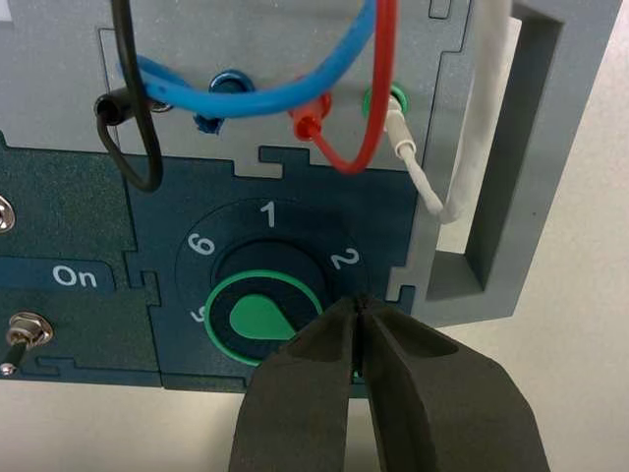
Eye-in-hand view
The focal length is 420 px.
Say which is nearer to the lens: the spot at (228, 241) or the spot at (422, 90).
the spot at (422, 90)
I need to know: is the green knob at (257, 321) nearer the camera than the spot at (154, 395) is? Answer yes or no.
yes
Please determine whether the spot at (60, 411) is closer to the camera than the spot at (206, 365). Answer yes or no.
no
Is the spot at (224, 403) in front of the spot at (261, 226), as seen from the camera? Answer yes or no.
no
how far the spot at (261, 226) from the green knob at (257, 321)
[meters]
0.033m
